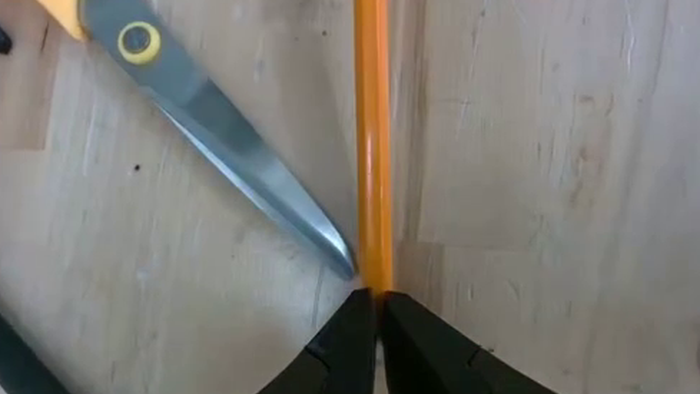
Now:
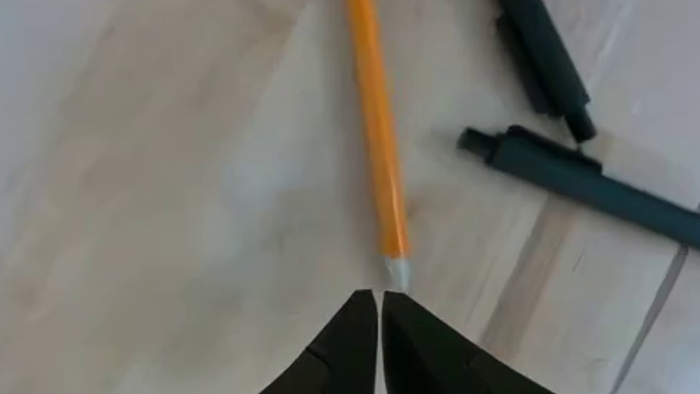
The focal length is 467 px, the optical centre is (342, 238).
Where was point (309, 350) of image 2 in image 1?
on the gripper
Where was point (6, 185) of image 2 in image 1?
out of view
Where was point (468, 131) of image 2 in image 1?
out of view
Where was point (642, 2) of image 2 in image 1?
[172, 318]
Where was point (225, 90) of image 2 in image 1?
out of view
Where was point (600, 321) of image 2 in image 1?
out of view
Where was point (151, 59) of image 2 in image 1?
out of view
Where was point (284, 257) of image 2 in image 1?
out of view
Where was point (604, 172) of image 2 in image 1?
out of view
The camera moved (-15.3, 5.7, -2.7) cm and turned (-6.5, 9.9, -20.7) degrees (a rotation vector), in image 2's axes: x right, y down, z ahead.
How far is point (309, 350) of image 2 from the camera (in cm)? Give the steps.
Match in image 1: it moves with the camera, so can't triangulate
Depth ~ 7.5 cm
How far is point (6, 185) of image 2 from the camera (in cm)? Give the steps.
Match in image 1: out of view, so can't triangulate
Depth ~ 12.4 cm
